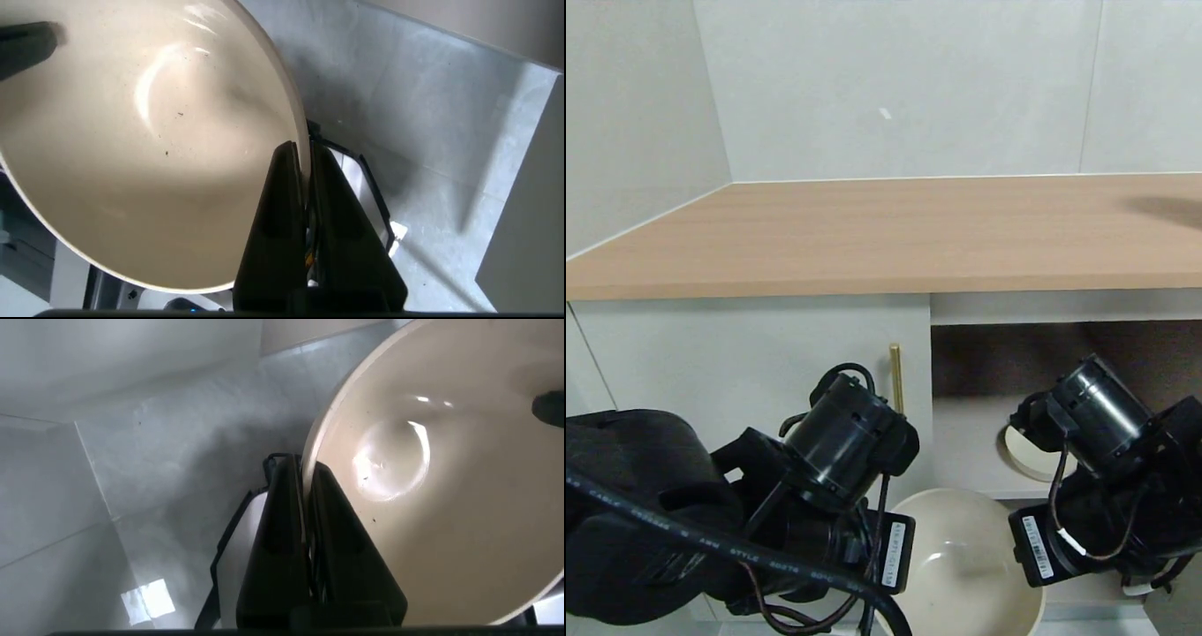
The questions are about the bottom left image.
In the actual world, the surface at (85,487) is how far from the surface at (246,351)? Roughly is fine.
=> ~18 inches
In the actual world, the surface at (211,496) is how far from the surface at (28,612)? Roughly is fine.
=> ~15 inches
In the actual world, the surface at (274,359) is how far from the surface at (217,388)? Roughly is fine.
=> ~6 inches
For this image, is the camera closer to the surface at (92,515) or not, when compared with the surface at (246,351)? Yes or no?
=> no
